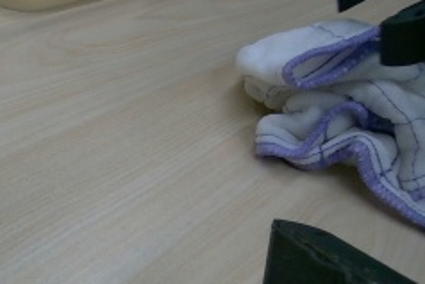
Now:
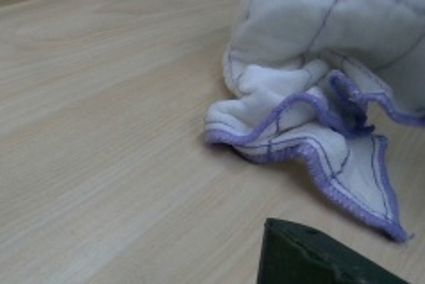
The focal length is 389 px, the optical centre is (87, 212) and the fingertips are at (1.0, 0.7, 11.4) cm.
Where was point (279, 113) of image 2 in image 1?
[327, 123]
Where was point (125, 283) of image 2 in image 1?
[174, 276]
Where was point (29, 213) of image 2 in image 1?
[79, 210]
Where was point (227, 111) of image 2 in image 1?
[279, 124]
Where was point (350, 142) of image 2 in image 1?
[400, 141]
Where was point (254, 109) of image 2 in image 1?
[305, 123]
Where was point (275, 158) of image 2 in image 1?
[328, 162]
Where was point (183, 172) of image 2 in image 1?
[228, 172]
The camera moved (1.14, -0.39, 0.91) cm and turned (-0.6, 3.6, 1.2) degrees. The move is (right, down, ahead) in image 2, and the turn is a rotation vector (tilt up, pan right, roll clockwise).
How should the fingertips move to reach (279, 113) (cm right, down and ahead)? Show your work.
Match in image 1: (327, 123)
Lens distortion: small, but the shift is too small to rely on once the turn is undone
Depth by eye ≈ 19.5 cm
Right of the camera = (x - centre x) * depth / focal length = (279 - 87) * 19.5 / 389 = 9.6 cm
Down from the camera = (y - centre y) * depth / focal length = (113 - 212) * 19.5 / 389 = -5.0 cm
From the fingertips = (right, down, depth) - fingertips = (9.6, -5.0, 19.5) - (1.0, 0.7, 11.4) = (8.6, -5.7, 8.1) cm
Between the fingers? no
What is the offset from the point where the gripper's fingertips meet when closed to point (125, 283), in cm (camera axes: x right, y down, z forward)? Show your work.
Match in image 1: (174, 276)
Lens distortion: small
Without the rotation = (174, 276) rotated by (0.6, -3.6, -1.2) degrees = (150, 270)
Shift in x = 150 - 125 = 25 px
Pixels from centre = 150 - 87 = 63 px
Depth = (focal length * move right - pixels from centre * move ahead) / shift = (389 * 1.14 - 63 * 0.91) / 25 = (443.46 - 57.33) / 25 = 386.13 / 25 = 15.4 cm
Right of the camera = (x - centre x) * depth / focal length = (125 - 87) * 15.4 / 389 = 1.5 cm
Down from the camera = (y - centre y) * depth / focal length = (283 - 212) * 15.4 / 389 = 2.8 cm
From the fingertips = (right, down, depth) - fingertips = (1.5, 2.8, 15.4) - (1.0, 0.7, 11.4) = (0.5, 2.1, 4.0) cm
Between the fingers? no
